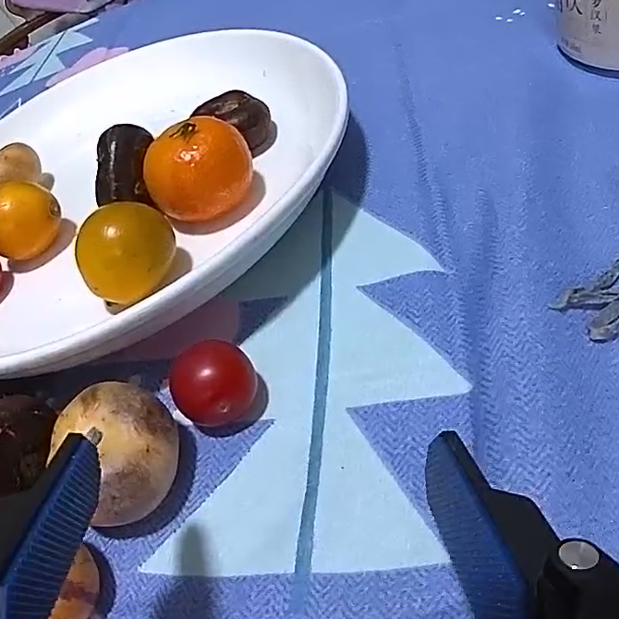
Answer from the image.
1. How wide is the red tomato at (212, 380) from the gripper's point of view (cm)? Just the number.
2.6
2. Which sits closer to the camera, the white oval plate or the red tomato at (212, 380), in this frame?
red tomato
